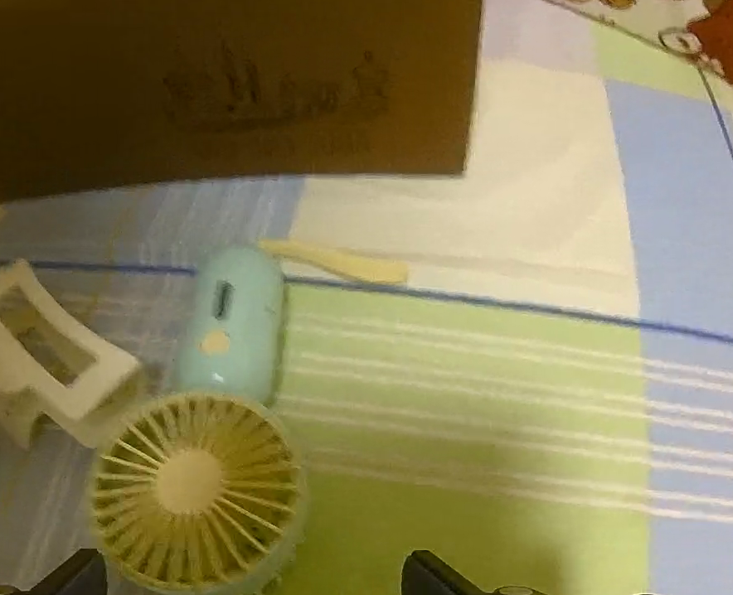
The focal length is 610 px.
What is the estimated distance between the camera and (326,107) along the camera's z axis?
245 millimetres

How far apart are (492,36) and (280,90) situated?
0.594 ft

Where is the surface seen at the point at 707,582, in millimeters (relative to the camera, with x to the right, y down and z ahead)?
(121, 88, 172)

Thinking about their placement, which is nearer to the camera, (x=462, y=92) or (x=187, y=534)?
(x=187, y=534)

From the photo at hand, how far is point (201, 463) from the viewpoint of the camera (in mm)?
145

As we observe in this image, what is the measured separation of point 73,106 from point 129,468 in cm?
16.7

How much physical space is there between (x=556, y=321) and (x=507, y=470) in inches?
2.55

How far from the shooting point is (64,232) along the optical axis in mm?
263

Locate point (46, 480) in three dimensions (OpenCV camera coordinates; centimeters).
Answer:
(-11.3, 6.3, 19.2)

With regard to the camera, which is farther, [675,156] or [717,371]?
[675,156]

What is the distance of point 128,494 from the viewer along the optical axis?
0.455ft

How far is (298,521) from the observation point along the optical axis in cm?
14.0

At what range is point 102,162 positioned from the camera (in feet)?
0.862

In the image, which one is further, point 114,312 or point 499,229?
point 499,229

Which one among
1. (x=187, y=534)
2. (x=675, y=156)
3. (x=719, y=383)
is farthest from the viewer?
(x=675, y=156)

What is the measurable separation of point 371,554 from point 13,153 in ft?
0.767

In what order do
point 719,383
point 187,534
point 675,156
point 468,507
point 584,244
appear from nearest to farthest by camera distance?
point 187,534
point 468,507
point 719,383
point 584,244
point 675,156

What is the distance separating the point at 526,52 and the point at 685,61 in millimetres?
119

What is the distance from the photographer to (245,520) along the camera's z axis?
0.450 ft

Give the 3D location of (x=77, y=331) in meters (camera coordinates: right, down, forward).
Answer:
(-0.100, 0.010, 0.200)

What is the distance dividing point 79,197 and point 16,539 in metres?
0.167

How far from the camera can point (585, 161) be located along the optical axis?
28.8 centimetres

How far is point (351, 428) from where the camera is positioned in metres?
0.207
